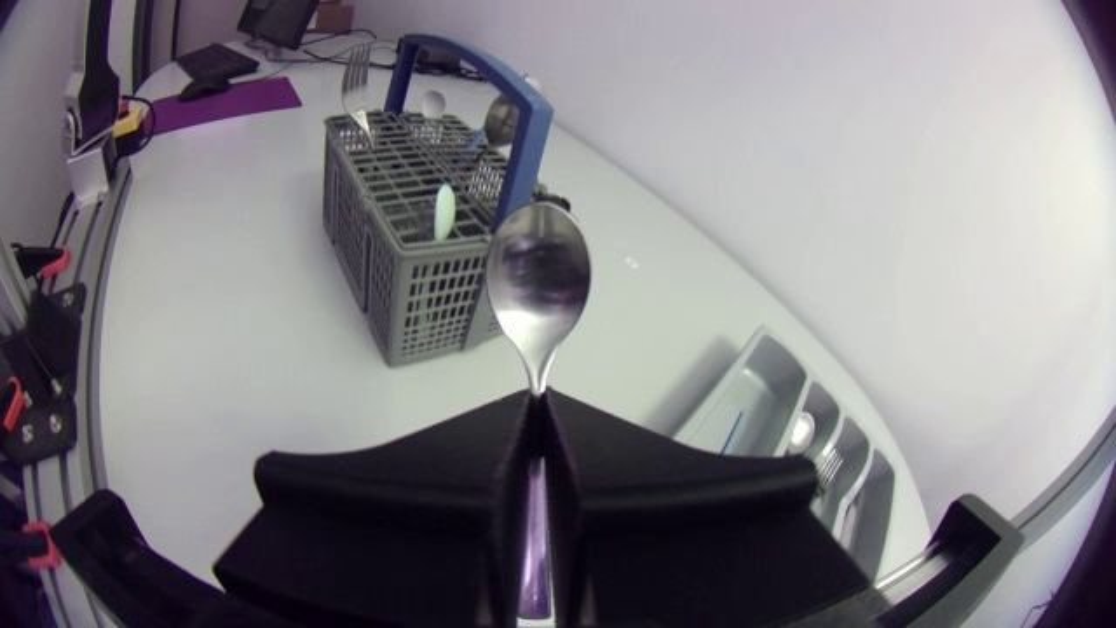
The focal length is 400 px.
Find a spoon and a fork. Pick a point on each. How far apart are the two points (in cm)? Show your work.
Spoon: pixel (536, 273), depth ≈ 10.5 cm
Fork: pixel (354, 81), depth ≈ 25.7 cm
Difference across the image ≈ 22.0 cm
Depth difference = 25.7 − 10.5 = 15.2 cm
Total distance = √(difference across the image² + depth difference²) = √(22.0² + 15.2²) = 26.7 cm
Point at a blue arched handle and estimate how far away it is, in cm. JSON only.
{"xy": [536, 112], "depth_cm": 20.3}
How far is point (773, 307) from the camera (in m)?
0.592
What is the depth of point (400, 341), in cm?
27.1
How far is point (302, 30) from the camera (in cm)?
66.8
